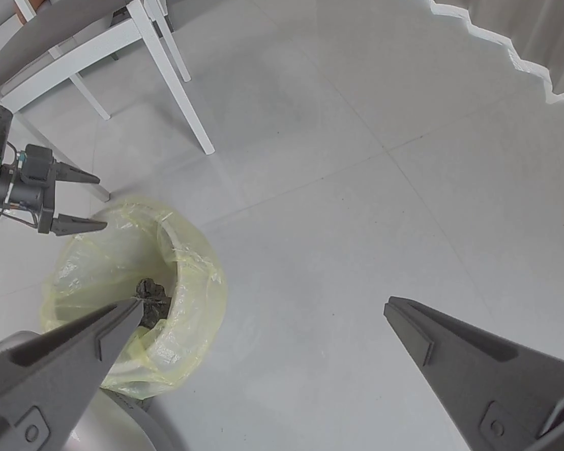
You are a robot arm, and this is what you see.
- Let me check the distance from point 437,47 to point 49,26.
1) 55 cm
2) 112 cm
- 2
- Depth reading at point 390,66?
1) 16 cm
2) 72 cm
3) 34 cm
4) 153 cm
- 2
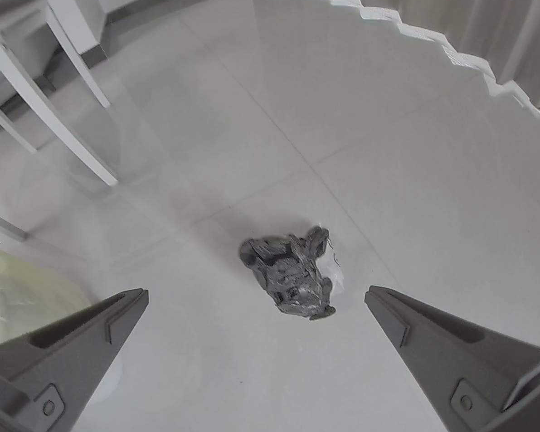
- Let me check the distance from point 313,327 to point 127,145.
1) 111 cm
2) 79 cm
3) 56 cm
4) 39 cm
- 3
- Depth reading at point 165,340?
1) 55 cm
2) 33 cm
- 2
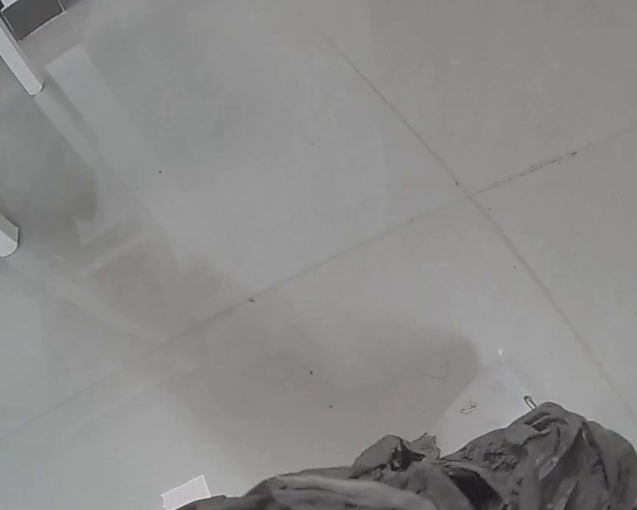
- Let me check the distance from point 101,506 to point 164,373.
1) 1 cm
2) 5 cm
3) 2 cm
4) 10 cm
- 4
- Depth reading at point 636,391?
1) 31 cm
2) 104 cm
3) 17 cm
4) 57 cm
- 3
